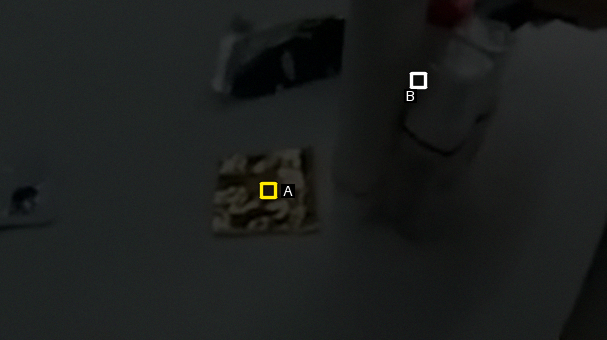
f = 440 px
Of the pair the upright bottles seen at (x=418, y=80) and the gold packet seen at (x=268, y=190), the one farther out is the gold packet.
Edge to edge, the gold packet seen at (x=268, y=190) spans 6.4 cm.
